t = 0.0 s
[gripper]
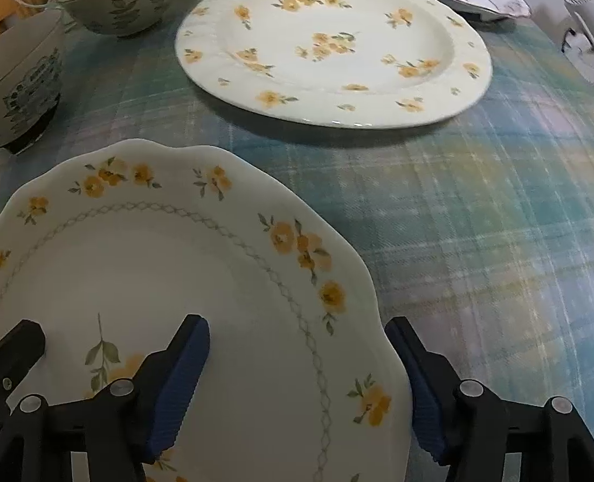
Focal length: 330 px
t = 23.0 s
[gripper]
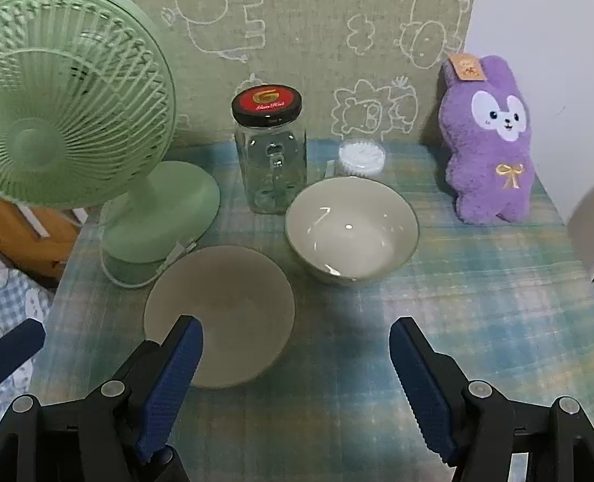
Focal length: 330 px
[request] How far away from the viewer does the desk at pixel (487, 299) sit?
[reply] about 32.1 centimetres
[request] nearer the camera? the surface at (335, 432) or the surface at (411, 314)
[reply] the surface at (335, 432)
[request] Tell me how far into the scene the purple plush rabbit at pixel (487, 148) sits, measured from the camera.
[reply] about 33.8 centimetres
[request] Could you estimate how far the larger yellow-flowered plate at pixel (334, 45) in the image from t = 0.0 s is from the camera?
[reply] about 20.5 centimetres
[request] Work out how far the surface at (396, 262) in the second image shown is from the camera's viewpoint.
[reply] about 29.1 centimetres
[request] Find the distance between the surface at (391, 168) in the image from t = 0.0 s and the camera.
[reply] about 16.5 centimetres
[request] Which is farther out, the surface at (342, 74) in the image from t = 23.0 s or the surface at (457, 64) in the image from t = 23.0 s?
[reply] the surface at (342, 74) in the image from t = 23.0 s
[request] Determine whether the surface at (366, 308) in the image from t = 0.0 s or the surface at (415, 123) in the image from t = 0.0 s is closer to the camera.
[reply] the surface at (366, 308) in the image from t = 0.0 s
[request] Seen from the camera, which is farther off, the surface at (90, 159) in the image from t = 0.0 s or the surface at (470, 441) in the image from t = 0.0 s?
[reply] the surface at (90, 159) in the image from t = 0.0 s
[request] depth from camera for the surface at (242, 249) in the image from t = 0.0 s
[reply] about 12.2 centimetres
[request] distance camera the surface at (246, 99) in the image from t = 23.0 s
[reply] about 31.8 centimetres
